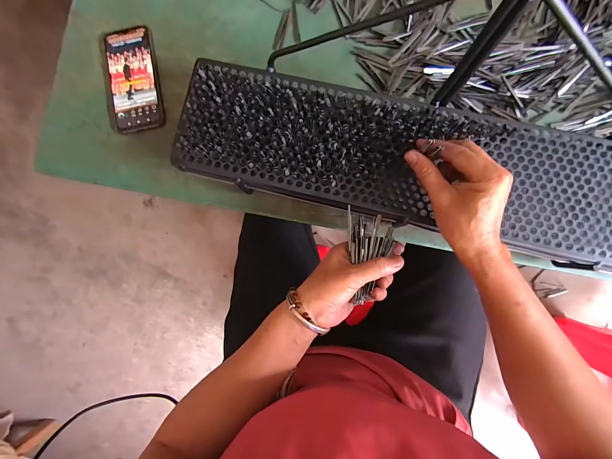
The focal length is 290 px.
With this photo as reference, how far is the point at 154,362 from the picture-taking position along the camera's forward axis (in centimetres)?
108.9

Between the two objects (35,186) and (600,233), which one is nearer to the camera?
(600,233)

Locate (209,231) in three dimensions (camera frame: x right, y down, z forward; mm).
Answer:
(-369, 8, 1098)

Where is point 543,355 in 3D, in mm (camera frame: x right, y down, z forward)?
(216, 114, 263)

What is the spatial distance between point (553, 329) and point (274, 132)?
1.145 feet

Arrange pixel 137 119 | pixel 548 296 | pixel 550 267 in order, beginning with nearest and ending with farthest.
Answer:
pixel 550 267
pixel 137 119
pixel 548 296

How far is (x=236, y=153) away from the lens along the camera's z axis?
0.357 metres

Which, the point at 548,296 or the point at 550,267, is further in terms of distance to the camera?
the point at 548,296

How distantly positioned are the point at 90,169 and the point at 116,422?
4.357ft

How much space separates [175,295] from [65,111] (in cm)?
74.5

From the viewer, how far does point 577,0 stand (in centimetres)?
40.4

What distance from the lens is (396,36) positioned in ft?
1.384

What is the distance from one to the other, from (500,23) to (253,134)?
0.835ft

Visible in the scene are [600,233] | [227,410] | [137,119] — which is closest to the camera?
[227,410]

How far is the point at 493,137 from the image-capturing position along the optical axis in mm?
340

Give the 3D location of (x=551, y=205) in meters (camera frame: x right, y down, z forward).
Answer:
(0.283, -0.028, 0.333)

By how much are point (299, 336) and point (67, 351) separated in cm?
121.5

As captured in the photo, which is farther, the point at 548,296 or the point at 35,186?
the point at 35,186

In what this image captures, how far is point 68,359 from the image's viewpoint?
3.517 feet

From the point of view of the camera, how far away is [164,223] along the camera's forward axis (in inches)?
43.21

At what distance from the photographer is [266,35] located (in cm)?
44.9

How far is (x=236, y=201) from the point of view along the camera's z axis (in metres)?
0.430

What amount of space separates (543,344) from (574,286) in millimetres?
983
